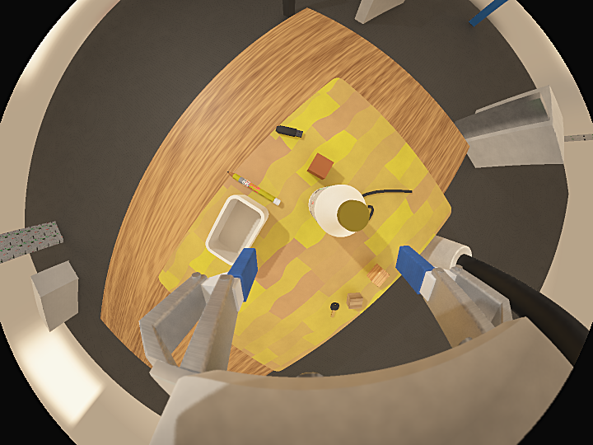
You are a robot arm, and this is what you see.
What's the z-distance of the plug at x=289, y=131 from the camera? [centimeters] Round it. 32 cm
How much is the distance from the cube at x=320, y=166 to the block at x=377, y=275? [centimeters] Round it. 23 cm
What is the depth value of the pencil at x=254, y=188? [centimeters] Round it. 33 cm
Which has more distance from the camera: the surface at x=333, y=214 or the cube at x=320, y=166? The cube at x=320, y=166
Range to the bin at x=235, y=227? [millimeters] 350 mm
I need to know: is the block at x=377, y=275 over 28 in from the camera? Nope
